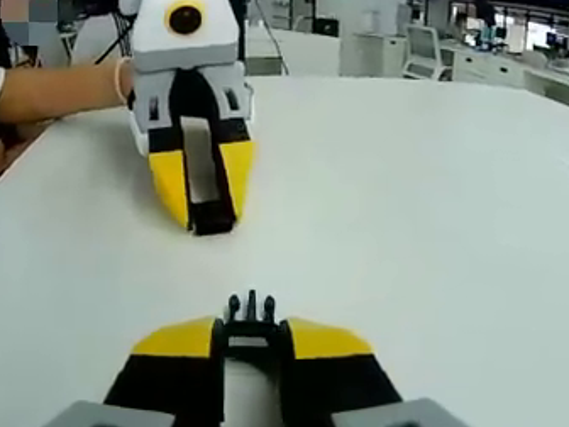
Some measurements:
1. please estimate depth for the surface at [535, 192]
Give it in cm. Format: JSON
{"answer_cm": 26}
2. please estimate depth for the surface at [512, 190]
Give it in cm. Format: JSON
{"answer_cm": 26}
3. please estimate depth for the surface at [309, 4]
Give it in cm. Format: JSON
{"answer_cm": 490}
4. please estimate depth for the surface at [529, 112]
Give it in cm. Format: JSON
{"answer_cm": 55}
